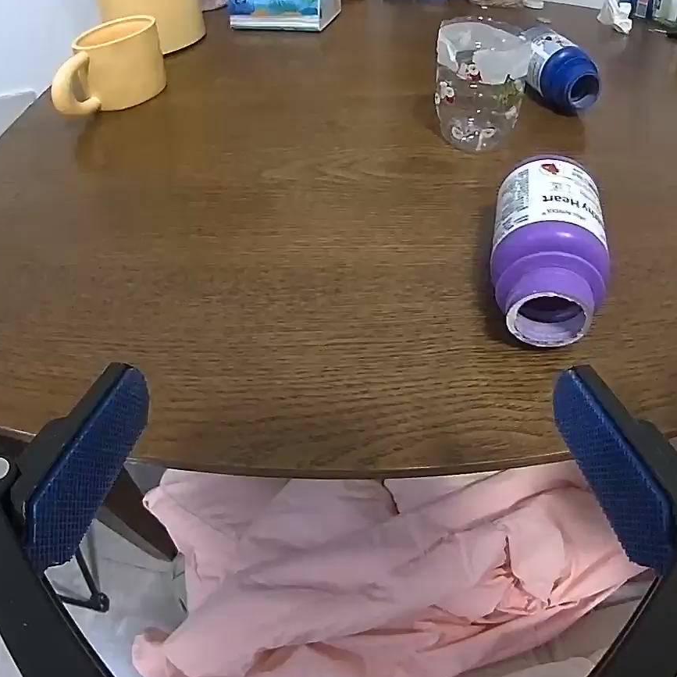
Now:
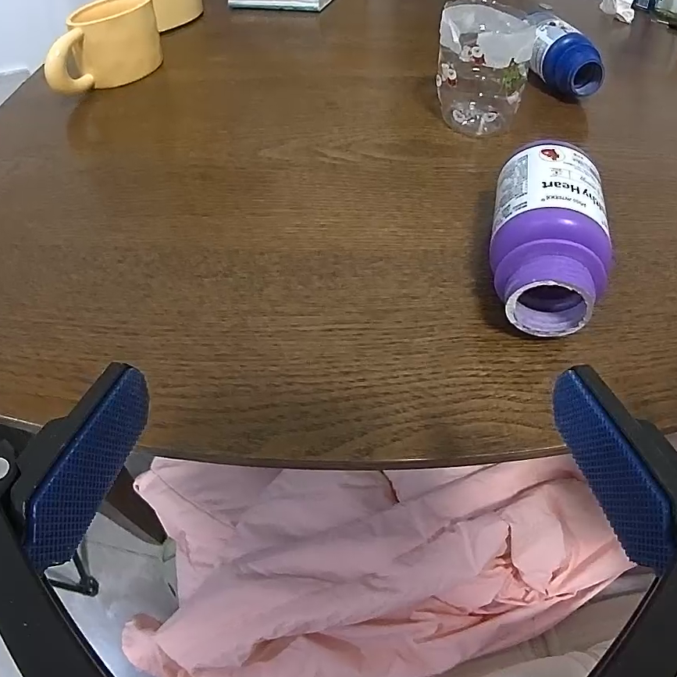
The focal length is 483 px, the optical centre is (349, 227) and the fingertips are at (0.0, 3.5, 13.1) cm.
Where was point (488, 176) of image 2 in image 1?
[488, 191]
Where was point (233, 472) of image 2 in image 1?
[240, 485]
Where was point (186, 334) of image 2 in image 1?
[193, 350]
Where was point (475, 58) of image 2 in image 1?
[472, 76]
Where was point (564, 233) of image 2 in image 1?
[563, 246]
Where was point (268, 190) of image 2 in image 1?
[272, 210]
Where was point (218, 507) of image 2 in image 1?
[224, 521]
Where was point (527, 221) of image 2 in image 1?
[527, 234]
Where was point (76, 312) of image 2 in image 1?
[86, 330]
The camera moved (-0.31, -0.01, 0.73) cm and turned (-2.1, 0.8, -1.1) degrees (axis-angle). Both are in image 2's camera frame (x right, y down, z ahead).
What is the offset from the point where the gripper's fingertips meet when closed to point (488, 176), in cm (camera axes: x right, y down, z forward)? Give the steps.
Match in image 1: (488, 191)
Lens distortion: small
With the camera's turn undone = (488, 191) rotated by (2.1, -0.8, 1.1) degrees = (482, 176)
Parallax in x = 482 - 488 = -6 px, too small to triangulate
Estimated depth ≈ 32.5 cm
Right of the camera ≈ 9.7 cm
Down from the camera ≈ -3.6 cm
From the fingertips = (right, down, depth) - fingertips = (9.7, -3.6, 32.5) - (0.0, 3.5, 13.1) = (9.7, -7.1, 19.4) cm
If I closed now, would that point be between the fingertips? no
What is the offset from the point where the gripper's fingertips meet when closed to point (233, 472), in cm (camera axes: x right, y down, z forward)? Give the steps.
Match in image 1: (240, 485)
Lens distortion: too large to triangulate
Estimated depth ≈ 29.5 cm
Right of the camera ≈ -8.0 cm
Down from the camera ≈ 16.8 cm
From the fingertips = (right, down, depth) - fingertips = (-8.0, 16.8, 29.5) - (0.0, 3.5, 13.1) = (-8.0, 13.3, 16.4) cm
If I closed now, would that point be between the fingertips? no
